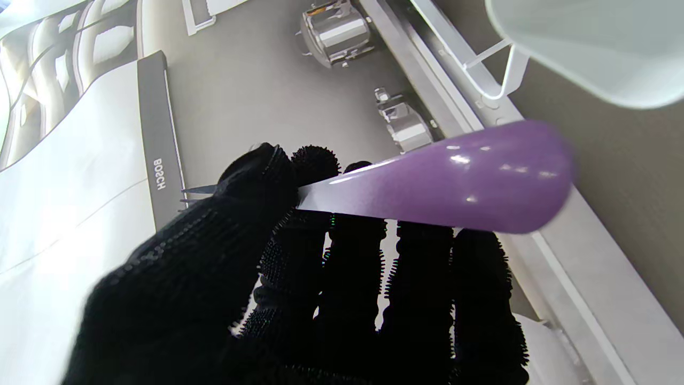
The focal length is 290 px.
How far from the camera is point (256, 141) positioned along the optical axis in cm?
40.7

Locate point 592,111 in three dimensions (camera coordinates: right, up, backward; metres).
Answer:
(0.204, 0.073, -0.228)

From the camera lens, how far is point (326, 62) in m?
0.43

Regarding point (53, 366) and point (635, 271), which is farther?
point (53, 366)

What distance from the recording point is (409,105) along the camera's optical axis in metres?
0.38

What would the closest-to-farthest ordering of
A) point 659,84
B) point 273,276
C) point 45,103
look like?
point 659,84
point 273,276
point 45,103

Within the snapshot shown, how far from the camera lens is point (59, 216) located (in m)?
0.48

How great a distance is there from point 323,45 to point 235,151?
205mm

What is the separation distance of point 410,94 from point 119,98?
19.01 inches

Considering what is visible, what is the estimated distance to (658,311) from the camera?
0.25 metres

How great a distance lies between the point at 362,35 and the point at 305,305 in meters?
0.43

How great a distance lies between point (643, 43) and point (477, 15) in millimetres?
319

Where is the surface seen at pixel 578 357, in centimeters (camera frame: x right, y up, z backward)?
(22.4, -14.0, -26.3)

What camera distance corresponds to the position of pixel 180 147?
427 mm

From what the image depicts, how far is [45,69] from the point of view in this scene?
2.059 ft

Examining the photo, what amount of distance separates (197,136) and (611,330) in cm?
52.9

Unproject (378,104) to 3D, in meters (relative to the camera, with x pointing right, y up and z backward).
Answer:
(0.058, 0.132, -0.386)

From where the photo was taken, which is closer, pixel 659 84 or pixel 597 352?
pixel 659 84

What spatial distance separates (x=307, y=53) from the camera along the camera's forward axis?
0.44m

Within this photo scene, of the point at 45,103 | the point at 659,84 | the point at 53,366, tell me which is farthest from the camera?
the point at 45,103

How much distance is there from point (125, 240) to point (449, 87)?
47.8 cm

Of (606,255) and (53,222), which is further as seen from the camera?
(53,222)

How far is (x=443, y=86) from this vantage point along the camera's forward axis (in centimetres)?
37.3
